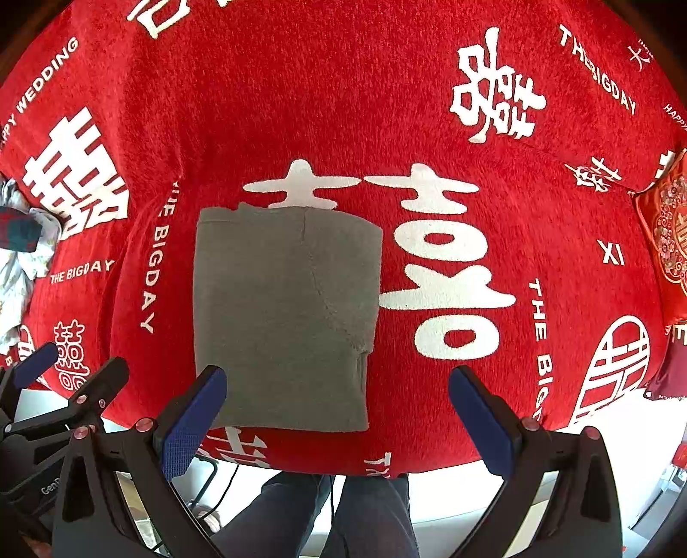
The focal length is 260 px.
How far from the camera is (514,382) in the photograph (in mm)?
300

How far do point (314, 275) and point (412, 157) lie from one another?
269mm

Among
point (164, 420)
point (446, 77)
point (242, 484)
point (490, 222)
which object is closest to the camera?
point (164, 420)

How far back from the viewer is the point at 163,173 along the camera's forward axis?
0.39 meters

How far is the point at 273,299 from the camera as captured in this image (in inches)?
11.45

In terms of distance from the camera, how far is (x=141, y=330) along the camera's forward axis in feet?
1.14

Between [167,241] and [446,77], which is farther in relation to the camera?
[167,241]

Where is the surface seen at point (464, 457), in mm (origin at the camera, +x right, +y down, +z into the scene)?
(185, 244, 300)

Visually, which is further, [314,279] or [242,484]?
[242,484]

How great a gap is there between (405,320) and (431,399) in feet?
0.36

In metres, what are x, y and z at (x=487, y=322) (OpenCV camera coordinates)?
(0.202, 0.042, 0.315)

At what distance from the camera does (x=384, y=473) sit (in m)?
0.32

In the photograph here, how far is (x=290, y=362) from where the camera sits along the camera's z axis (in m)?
0.28

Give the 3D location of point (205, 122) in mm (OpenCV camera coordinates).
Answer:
(-198, -252, 297)

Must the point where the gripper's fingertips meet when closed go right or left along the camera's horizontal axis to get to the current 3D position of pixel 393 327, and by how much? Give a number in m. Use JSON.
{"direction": "right", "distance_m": 0.067}

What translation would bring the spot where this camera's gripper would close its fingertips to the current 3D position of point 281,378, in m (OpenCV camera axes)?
(-0.063, 0.058, 0.144)

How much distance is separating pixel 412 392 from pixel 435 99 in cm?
39.7

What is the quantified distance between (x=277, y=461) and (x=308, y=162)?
460 millimetres

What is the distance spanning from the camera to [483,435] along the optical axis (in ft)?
0.25

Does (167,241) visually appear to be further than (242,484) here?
No

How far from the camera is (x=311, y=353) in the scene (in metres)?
0.28

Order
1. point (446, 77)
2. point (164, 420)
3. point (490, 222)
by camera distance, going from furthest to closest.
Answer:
point (490, 222), point (446, 77), point (164, 420)

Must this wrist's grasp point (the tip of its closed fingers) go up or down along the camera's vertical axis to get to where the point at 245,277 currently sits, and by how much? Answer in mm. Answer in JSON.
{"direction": "up", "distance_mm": 53}

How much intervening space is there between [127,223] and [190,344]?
364 millimetres

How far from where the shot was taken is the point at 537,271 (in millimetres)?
346

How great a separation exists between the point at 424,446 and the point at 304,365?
0.20 meters

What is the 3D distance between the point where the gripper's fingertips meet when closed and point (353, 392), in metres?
0.16
